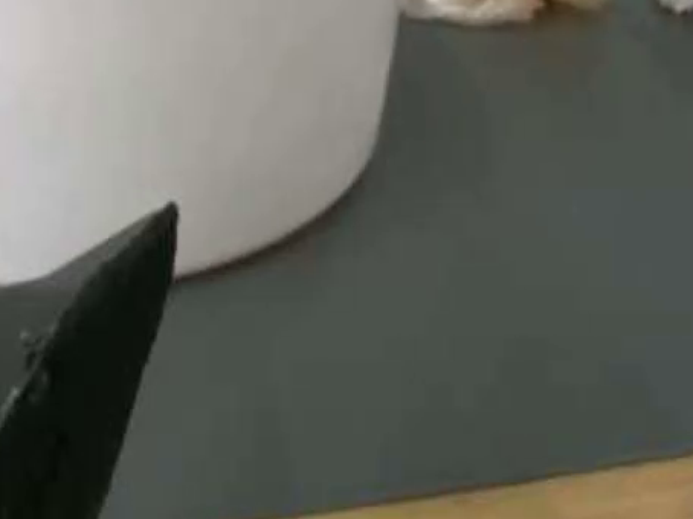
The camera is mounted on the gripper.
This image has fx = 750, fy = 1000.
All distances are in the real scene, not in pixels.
Give me the direct distance from the spot at (99, 377) to the spot at (499, 298). Use a full sentence. Answer: The spot at (99, 377) and the spot at (499, 298) are 145 mm apart.
Looking at this photo, what's the depth of the spot at (99, 377)? Use a full sentence. Answer: The spot at (99, 377) sits 106 mm from the camera.
Looking at this photo, what's the depth of the spot at (93, 103)? Use a full sentence. Answer: Measured from the camera, the spot at (93, 103) is 198 mm away.
How far does the spot at (191, 249) lie from the point of view of this shot? Use a full sentence. Answer: From where the picture was taken, the spot at (191, 249) is about 227 mm away.
If you measured straight from the spot at (499, 444) to the spot at (255, 19) with a ruler, what would you get? Reply in plain English. Answer: Straight-line distance, the spot at (499, 444) to the spot at (255, 19): 107 mm.
I need to know if the spot at (156, 281) is closer than 240 mm to the camera. Return a boolean. Answer: true
Okay, the spot at (499, 298) versus the spot at (499, 444): which one's closer to the camera? Use a full sentence. Answer: When the spot at (499, 298) and the spot at (499, 444) are compared by distance to the camera, the closer is the spot at (499, 444).
